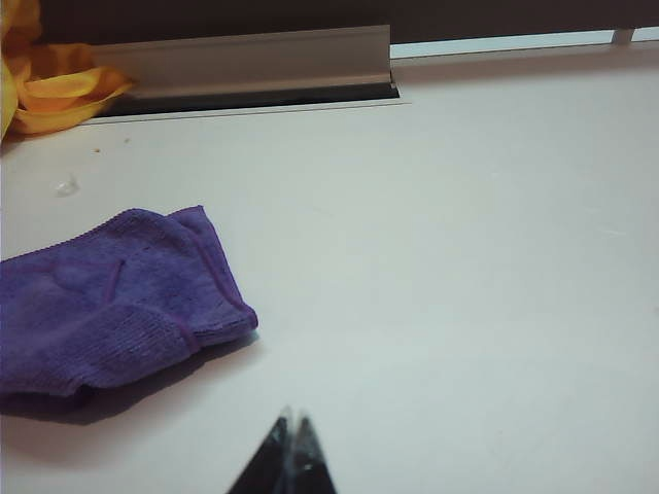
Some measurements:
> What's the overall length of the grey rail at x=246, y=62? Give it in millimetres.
Around 324 mm long.
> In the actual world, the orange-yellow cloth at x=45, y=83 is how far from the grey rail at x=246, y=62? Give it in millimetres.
Just about 222 mm.
